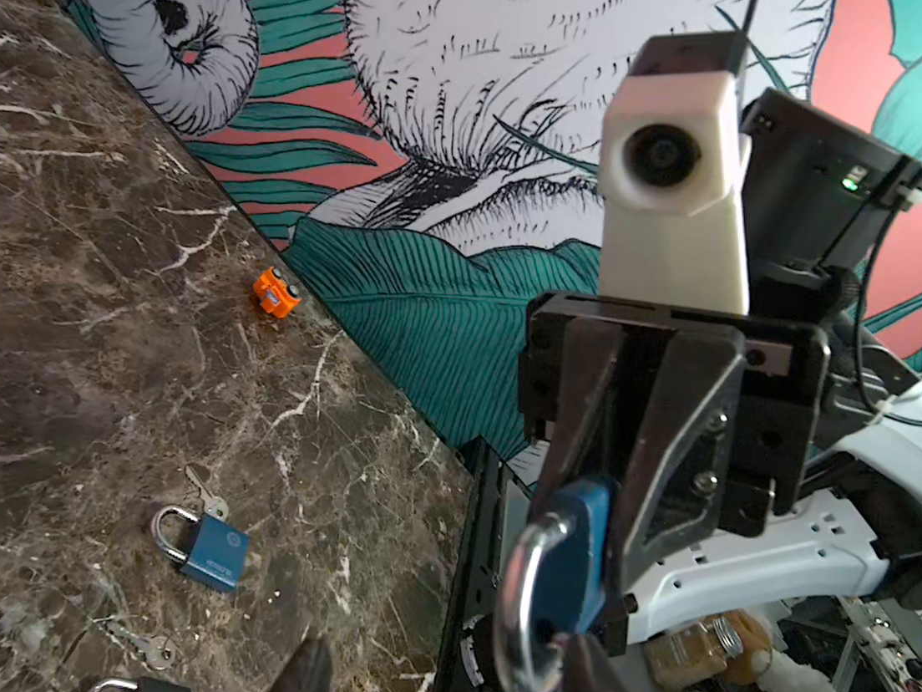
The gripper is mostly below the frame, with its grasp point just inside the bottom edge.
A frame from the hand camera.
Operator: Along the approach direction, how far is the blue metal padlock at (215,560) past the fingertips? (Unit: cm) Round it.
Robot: ~20cm.
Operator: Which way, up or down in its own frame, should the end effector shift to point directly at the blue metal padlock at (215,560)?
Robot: Down.
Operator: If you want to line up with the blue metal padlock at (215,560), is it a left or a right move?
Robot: Left.
